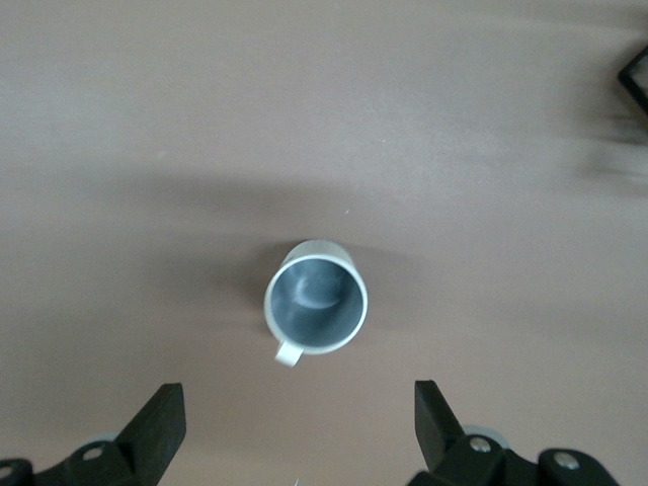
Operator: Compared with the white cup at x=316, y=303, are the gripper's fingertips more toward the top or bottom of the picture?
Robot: The gripper's fingertips are nearer the bottom of the picture than the white cup at x=316, y=303.
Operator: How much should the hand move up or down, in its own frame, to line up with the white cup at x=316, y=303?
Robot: Go 1.1 inches down.
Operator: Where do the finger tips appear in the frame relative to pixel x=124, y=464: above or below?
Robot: The finger tips appear above pixel x=124, y=464 in the frame.
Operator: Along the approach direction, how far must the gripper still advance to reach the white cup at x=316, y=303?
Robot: I'd say 9.4 inches.
